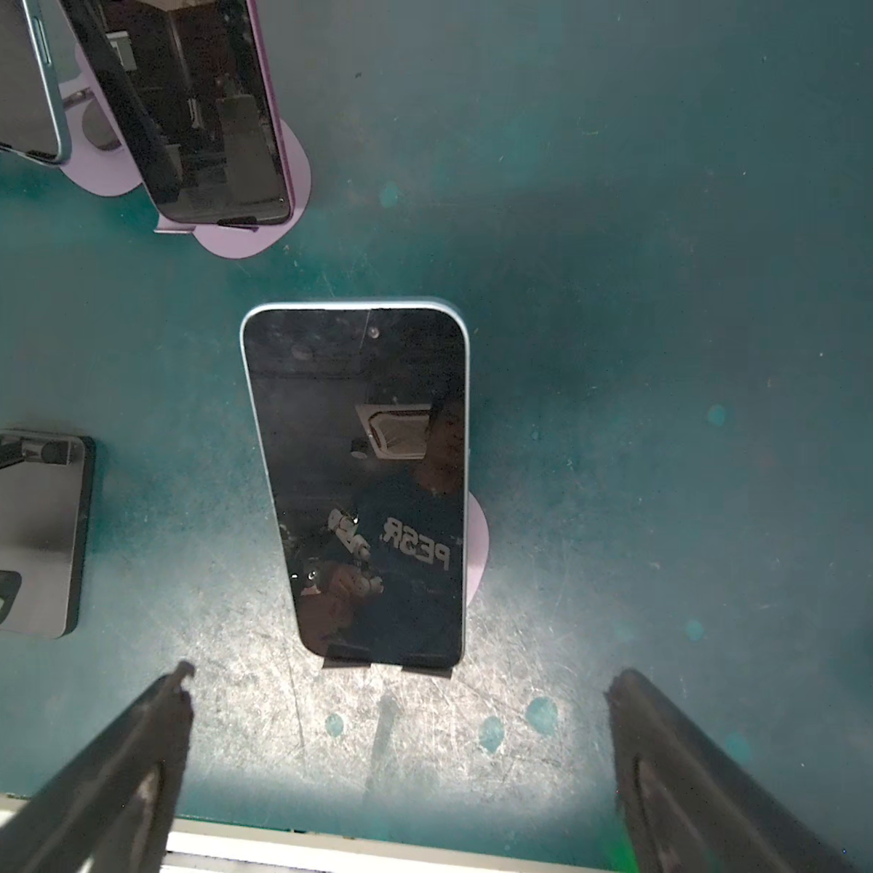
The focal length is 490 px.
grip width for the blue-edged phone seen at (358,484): 69 mm
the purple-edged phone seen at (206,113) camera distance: 206 mm
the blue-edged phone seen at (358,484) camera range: 169 mm
